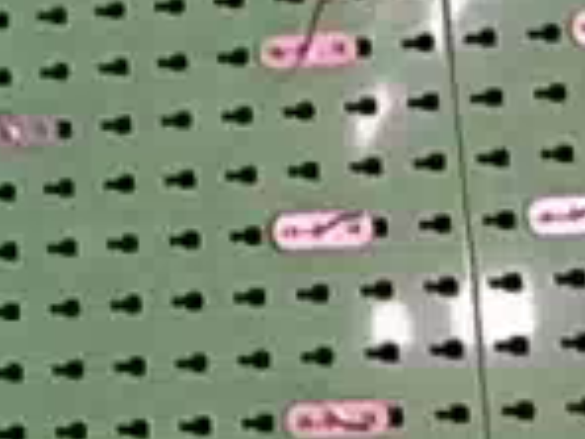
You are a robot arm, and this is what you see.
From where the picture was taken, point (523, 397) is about 68.8 cm away.
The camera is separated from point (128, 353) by 65.6 cm.
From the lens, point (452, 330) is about 69.1 cm away.
